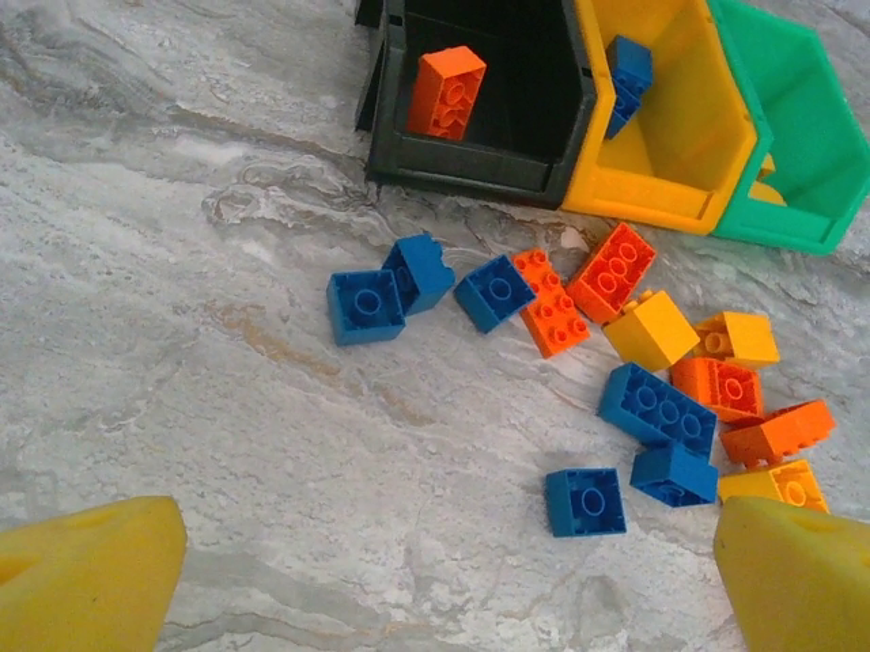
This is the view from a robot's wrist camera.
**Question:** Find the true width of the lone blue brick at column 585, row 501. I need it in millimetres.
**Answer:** approximately 37 millimetres

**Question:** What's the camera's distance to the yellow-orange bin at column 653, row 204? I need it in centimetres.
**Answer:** approximately 34.0 centimetres

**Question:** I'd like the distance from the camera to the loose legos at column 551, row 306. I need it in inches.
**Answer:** approximately 12.2 inches

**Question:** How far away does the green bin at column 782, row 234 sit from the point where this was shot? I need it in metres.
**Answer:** approximately 0.380 metres

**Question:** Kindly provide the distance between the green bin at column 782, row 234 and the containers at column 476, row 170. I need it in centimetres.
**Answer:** approximately 24.1 centimetres

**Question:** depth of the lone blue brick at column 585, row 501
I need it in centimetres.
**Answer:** approximately 27.2 centimetres

